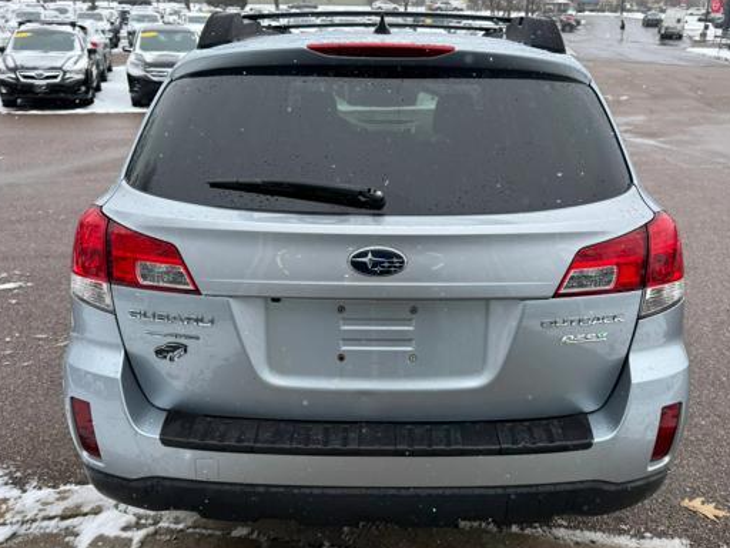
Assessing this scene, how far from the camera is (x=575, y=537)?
9.46 ft

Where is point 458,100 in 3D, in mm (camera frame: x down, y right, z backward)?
(-564, 305, -2367)

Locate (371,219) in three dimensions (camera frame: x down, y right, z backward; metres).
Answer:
(-0.16, 0.02, -2.11)

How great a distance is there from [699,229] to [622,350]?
5977mm

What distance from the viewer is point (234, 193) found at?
220cm

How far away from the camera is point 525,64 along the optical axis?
2.42 m

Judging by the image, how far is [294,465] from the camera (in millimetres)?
2146

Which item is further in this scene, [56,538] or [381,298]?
[56,538]

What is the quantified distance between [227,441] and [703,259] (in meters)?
5.61

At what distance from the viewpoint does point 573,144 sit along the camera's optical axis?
235 centimetres

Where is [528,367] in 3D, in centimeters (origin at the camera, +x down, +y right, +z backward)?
(28, 49, -216)

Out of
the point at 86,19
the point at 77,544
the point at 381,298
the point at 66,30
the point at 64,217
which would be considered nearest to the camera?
the point at 381,298

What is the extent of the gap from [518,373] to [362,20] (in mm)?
2350

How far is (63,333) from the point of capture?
477 centimetres

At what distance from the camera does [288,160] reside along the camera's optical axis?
2258 millimetres

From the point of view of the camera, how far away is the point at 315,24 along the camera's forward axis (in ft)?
12.0

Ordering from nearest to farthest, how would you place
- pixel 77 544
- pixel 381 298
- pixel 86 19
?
pixel 381 298
pixel 77 544
pixel 86 19

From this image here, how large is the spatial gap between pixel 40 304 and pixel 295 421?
12.2ft

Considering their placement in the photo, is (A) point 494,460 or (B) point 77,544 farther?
(B) point 77,544

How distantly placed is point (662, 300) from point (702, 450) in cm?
163

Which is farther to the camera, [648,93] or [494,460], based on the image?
[648,93]

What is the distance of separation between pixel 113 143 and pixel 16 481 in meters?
10.3

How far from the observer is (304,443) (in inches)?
84.4
